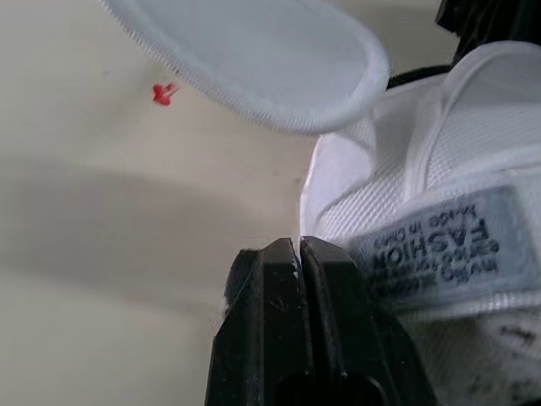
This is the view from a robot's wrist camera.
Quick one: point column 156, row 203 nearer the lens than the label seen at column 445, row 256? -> No
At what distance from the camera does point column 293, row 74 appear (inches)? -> 3.5 inches
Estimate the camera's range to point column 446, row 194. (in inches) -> 3.1 inches
